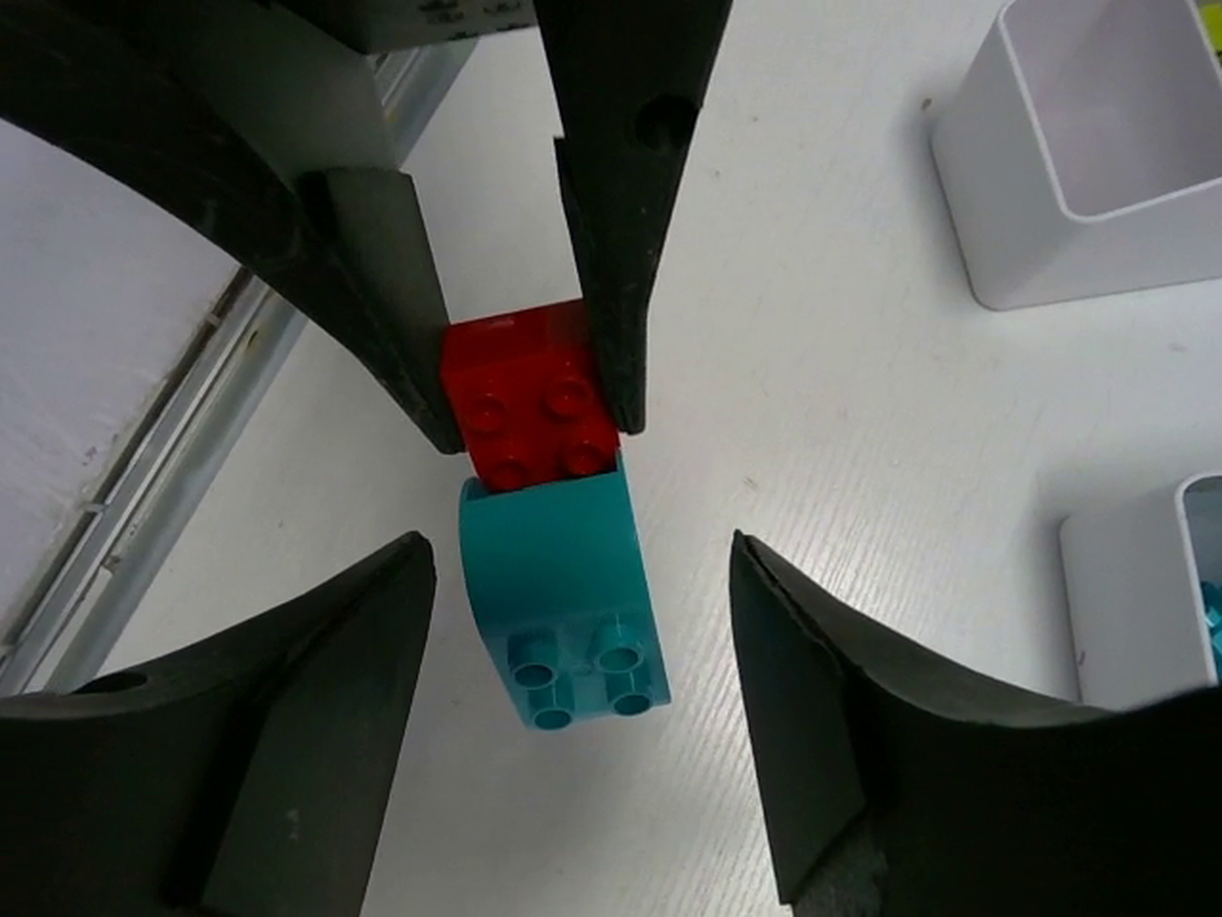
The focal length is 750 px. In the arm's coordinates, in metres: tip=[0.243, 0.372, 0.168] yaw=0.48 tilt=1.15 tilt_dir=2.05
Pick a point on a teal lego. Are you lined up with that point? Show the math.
Teal lego: pixel (558, 591)
Where the gripper would land if it went straight down: (580, 552)
Error right in the picture ~ -0.003 m
Error up in the picture ~ -0.008 m
Picture right, in the arm's axes = (cos(yaw), sin(yaw)) = (cos(0.48), sin(0.48)) = (0.887, 0.462)
Picture up, in the arm's axes = (-sin(yaw), cos(yaw)) = (-0.462, 0.887)
Move = error right * picture right + error up * picture up = -0.003 * (0.887, 0.462) + (-0.008) * (-0.462, 0.887) = (0.001, -0.008) m
New position = tip + move = (0.243, 0.372) + (0.001, -0.008) = (0.244, 0.364) m
Length of the move = sqrt(0.001**2 + (-0.008)**2) = 0.008 m
Lined up (within 0.02 m)? 0.008 < 0.02, so yes
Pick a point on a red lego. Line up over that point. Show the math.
Red lego: pixel (520, 377)
Where the gripper would land if it went straight down: (580, 552)
Error right in the picture ~ -0.011 m
Error up in the picture ~ 0.033 m
Picture right, in the arm's axes = (cos(yaw), sin(yaw)) = (cos(0.48), sin(0.48)) = (0.887, 0.462)
Picture up, in the arm's axes = (-sin(yaw), cos(yaw)) = (-0.462, 0.887)
Move = error right * picture right + error up * picture up = -0.011 * (0.887, 0.462) + 0.033 * (-0.462, 0.887) = (-0.025, 0.024) m
New position = tip + move = (0.243, 0.372) + (-0.025, 0.024) = (0.218, 0.396) m
Length of the move = sqrt((-0.025)**2 + 0.024**2) = 0.035 m
Lined up already (within 0.02 m)? 0.035 >= 0.02, so no
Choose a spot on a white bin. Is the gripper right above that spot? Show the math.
White bin: pixel (1079, 134)
Where the gripper would land if it went straight down: (580, 552)
Error right in the picture ~ 0.199 m
Error up in the picture ~ 0.191 m
Picture right, in the arm's axes = (cos(yaw), sin(yaw)) = (cos(0.48), sin(0.48)) = (0.887, 0.462)
Picture up, in the arm's axes = (-sin(yaw), cos(yaw)) = (-0.462, 0.887)
Move = error right * picture right + error up * picture up = 0.199 * (0.887, 0.462) + 0.191 * (-0.462, 0.887) = (0.088, 0.261) m
New position = tip + move = (0.243, 0.372) + (0.088, 0.261) = (0.331, 0.633) m
Length of the move = sqrt(0.088**2 + 0.261**2) = 0.275 m
Lined up (within 0.02 m)? 0.275 >= 0.02, so no
